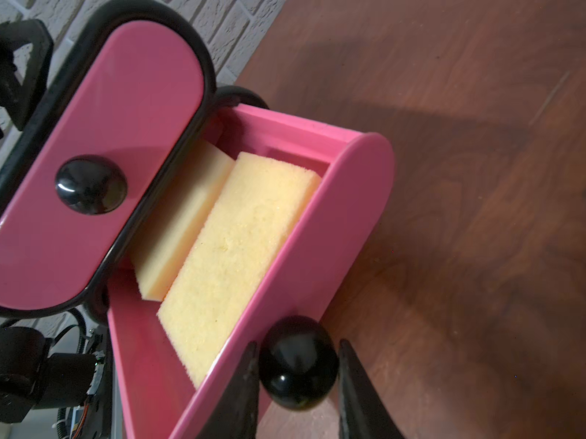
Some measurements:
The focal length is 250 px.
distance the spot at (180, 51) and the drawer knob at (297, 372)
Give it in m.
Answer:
0.157 m.
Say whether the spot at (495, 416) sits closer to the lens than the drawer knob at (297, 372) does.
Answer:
No.
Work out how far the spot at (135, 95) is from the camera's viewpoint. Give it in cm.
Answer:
13.5 cm.
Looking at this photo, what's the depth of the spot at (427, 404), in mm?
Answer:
126 mm.
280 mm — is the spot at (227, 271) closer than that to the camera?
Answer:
Yes.
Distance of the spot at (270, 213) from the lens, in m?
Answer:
0.123 m.
